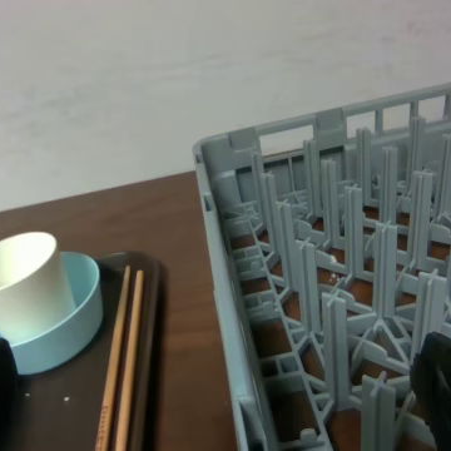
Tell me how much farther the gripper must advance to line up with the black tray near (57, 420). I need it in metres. Ignoring sideways offset, the black tray near (57, 420) is ahead of the fingertips along the gripper's axis by 0.130 metres.
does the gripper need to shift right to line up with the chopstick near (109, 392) no
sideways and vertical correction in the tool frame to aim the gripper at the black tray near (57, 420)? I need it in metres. The alignment correction needed for the black tray near (57, 420) in gripper coordinates is 0.108 metres to the left and 0.174 metres down.
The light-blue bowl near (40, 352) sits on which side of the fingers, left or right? To bring the tool in line with the light-blue bowl near (40, 352), nudge it left.
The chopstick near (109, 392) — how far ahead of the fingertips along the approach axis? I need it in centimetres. In the pointing direction, the distance still to close between the jaws and the chopstick near (109, 392) is 14.2 centimetres.
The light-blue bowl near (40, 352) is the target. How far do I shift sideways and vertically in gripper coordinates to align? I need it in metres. The alignment correction needed for the light-blue bowl near (40, 352) in the gripper's frame is 0.131 metres to the left and 0.150 metres down.
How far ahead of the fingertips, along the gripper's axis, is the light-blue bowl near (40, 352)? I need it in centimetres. Ignoring sideways offset, the light-blue bowl near (40, 352) is ahead of the fingertips along the gripper's axis by 17.1 centimetres.
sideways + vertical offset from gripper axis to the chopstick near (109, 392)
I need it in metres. To center the chopstick near (109, 392) on the tool axis, the gripper moves 0.072 metres to the left and 0.161 metres down.
